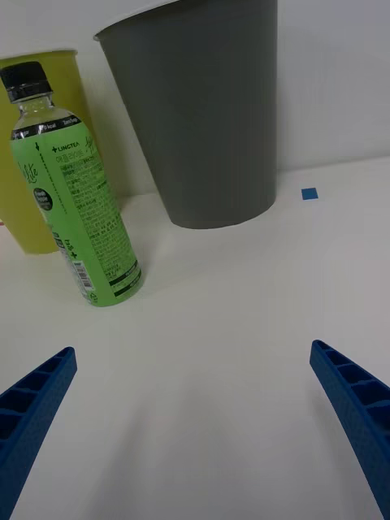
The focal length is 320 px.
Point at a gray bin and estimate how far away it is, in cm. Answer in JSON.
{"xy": [203, 106], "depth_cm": 32.1}
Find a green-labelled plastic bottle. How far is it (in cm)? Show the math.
Location: (75, 191)
Opposite edges: (33, 197), (101, 163)
Apparent span = sqrt((101 - 33)^2 + (197 - 163)^2) = 76 px
Physical span: about 6.1 cm
Distance = focal length * physical span / apparent span = 320 * 6.1 / 76 = 25.7 cm
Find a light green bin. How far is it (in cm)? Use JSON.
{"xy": [18, 207], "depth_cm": 41.2}
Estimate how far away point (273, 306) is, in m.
0.262
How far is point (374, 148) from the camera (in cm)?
47.7
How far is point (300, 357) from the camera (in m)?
0.214
